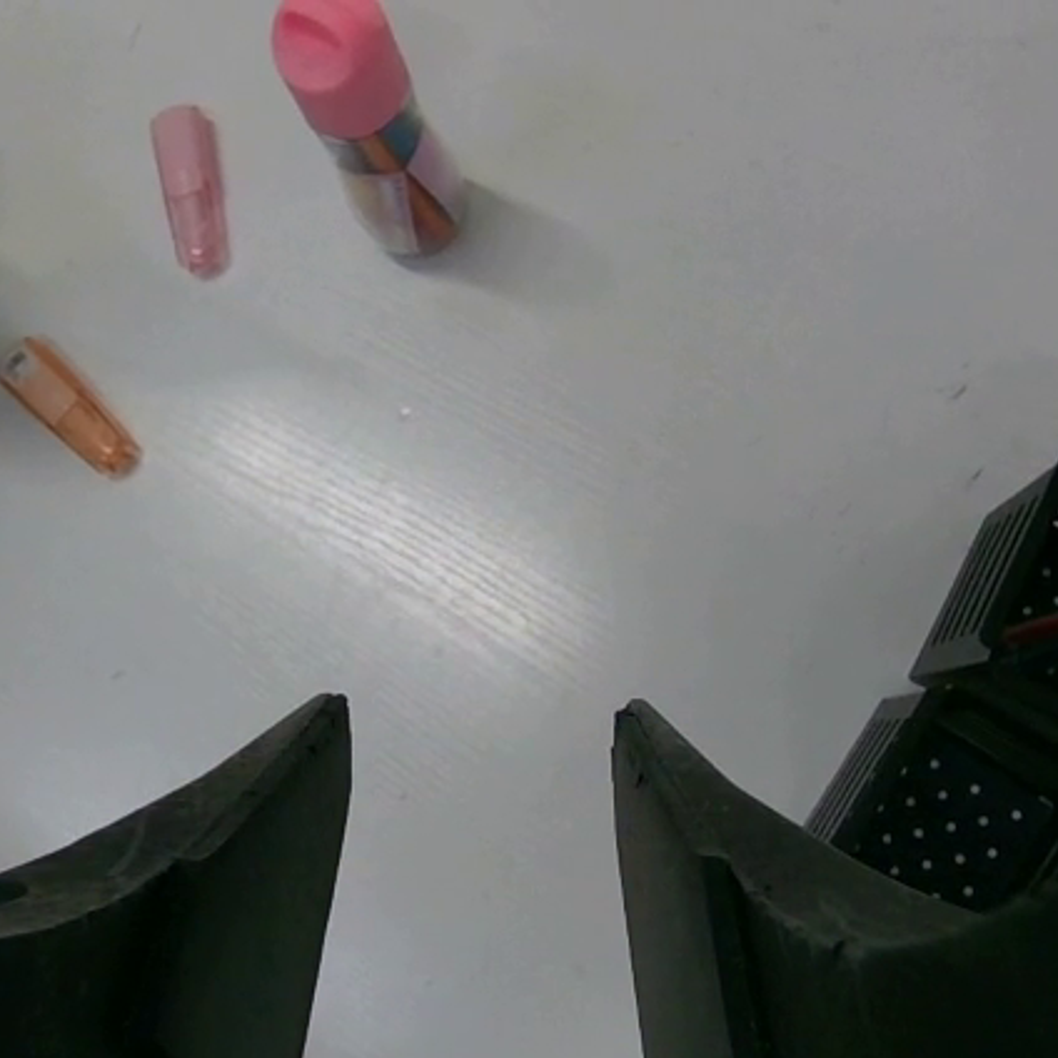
The physical length of the orange highlighter at <36, 373> comes to roughly 9 cm.
From the camera's viewpoint, the closer of the pink-capped cylinder at <335, 51> and the orange highlighter at <36, 373> is the pink-capped cylinder.
Width-wise, the orange highlighter at <36, 373> comes in at 3 cm.
